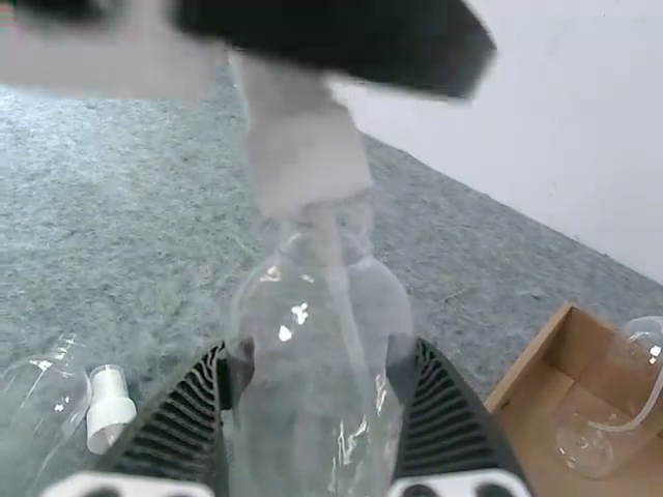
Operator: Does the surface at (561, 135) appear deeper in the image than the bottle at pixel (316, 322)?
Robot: yes
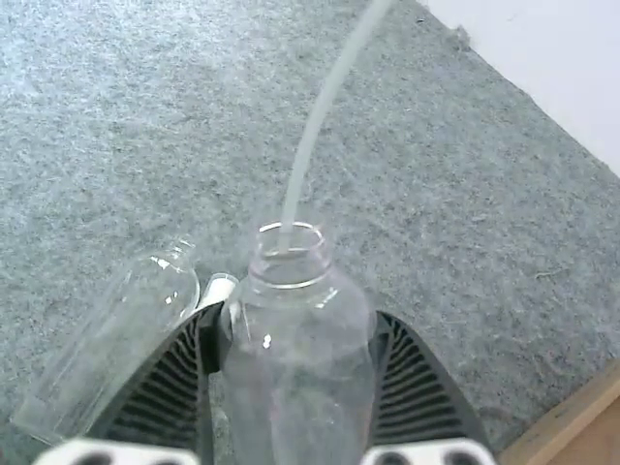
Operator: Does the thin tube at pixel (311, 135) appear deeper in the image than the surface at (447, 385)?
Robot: yes
